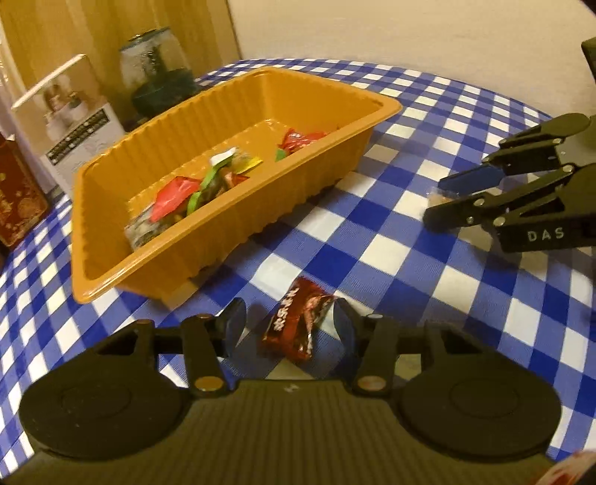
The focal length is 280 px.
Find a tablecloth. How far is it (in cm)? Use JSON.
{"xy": [391, 246], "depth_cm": 19.0}
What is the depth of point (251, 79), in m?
0.311
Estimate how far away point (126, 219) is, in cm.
26.0
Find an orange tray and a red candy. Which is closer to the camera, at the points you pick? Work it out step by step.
Orange tray: at (238, 228), depth ≈ 19.5 cm
Red candy: at (296, 325), depth ≈ 15.1 cm
Depths: 15.1 < 19.5
Closer: red candy
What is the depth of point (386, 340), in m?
0.081
